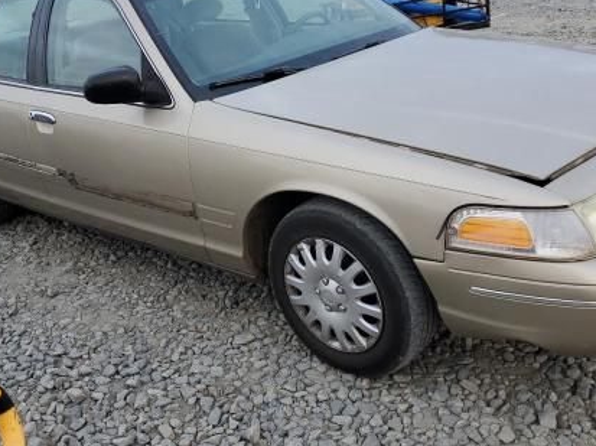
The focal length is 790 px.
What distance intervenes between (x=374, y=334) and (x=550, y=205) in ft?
2.88

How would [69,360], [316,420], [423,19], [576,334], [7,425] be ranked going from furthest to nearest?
1. [423,19]
2. [69,360]
3. [316,420]
4. [576,334]
5. [7,425]

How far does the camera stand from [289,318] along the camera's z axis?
3.32 meters

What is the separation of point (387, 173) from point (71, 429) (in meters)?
1.62

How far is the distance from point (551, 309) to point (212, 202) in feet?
4.80

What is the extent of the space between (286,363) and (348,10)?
1.87 metres

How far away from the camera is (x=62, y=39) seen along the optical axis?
401 cm

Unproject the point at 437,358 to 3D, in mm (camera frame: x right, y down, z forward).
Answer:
(576, 557, 3269)

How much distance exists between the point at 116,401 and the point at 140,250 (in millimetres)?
1459

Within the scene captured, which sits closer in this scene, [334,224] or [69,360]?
[334,224]

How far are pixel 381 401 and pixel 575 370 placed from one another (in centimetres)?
76

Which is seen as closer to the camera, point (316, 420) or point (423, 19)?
point (316, 420)

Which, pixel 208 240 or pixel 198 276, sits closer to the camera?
pixel 208 240

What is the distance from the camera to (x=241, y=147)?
3125mm

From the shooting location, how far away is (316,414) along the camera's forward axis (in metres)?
3.05

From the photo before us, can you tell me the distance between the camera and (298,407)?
3.11m

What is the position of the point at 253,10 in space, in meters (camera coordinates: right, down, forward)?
(-0.22, -1.04, 3.84)

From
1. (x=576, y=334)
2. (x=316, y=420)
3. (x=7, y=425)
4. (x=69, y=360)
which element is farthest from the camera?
(x=69, y=360)

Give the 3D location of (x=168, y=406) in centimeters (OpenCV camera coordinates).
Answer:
(-52, 74, 322)

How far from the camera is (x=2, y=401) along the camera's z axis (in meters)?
1.64

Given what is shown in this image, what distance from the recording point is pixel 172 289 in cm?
414

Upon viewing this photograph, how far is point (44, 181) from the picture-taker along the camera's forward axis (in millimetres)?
4210

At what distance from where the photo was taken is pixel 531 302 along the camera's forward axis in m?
2.53
